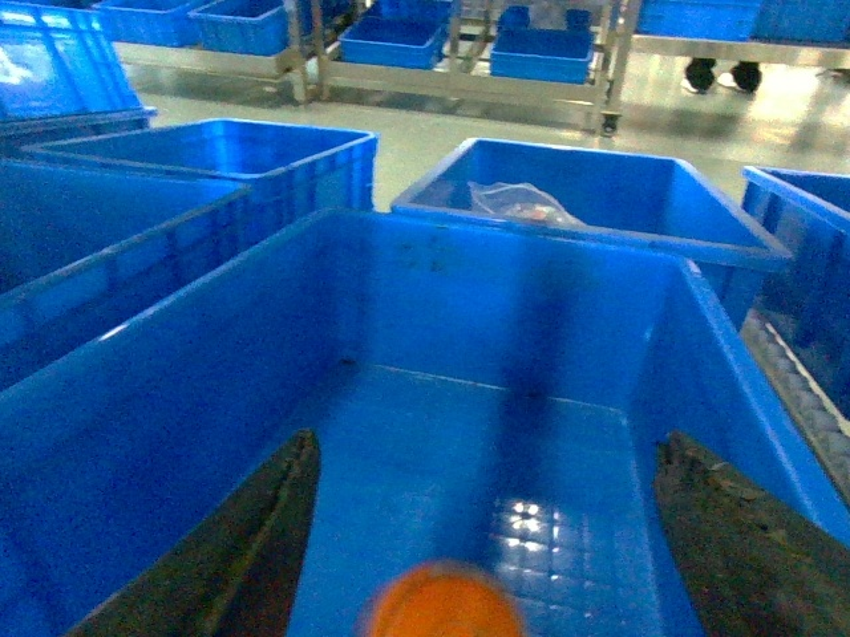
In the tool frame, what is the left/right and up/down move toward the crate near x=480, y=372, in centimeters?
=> Shift 3.1 cm right and 22.5 cm down.
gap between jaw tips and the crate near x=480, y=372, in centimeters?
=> Distance is 42.1 cm.
